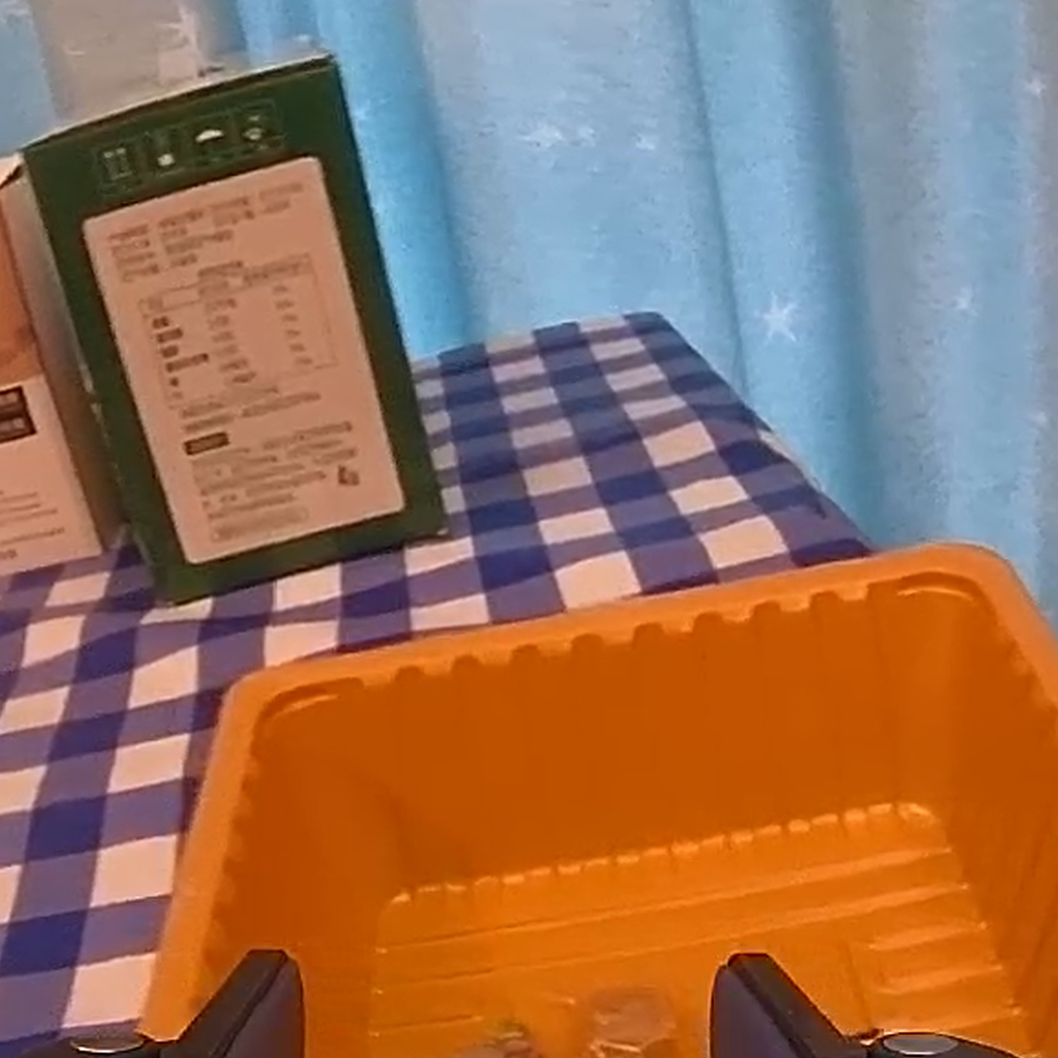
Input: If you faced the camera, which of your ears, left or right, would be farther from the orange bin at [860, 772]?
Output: Right.
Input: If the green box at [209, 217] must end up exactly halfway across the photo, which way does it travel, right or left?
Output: Right.
